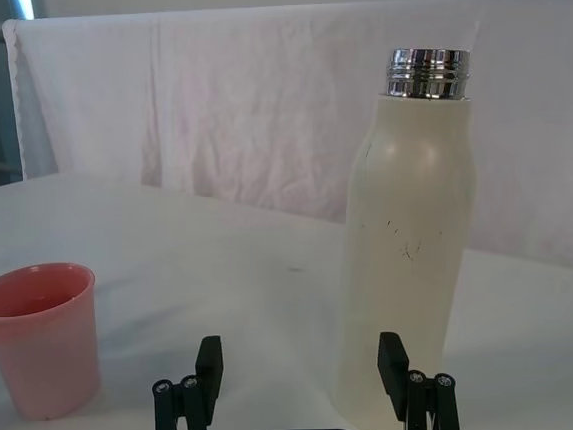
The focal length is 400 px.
**From the camera, how far is pixel x=215, y=18?
(A) 36 cm
(B) 20 cm
(C) 65 cm**
(C)

**From the camera, how far is pixel x=497, y=261?
(A) 48 cm
(B) 97 cm
(C) 24 cm**
(A)

**From the camera, how far is pixel x=287, y=389?
(A) 17 cm
(B) 28 cm
(C) 46 cm
(D) 76 cm**
(B)

**From the camera, how far is pixel x=364, y=94?
(A) 27 cm
(B) 58 cm**
(B)

**From the camera, how far is pixel x=30, y=51?
(A) 385 cm
(B) 182 cm
(C) 87 cm**
(C)

**From the camera, how far is pixel x=381, y=266?
(A) 39 cm
(B) 20 cm**
(B)

**I'm wondering how far pixel x=30, y=51 is from pixel x=215, y=18.
(A) 9 cm
(B) 50 cm
(C) 28 cm
(D) 15 cm**
(B)

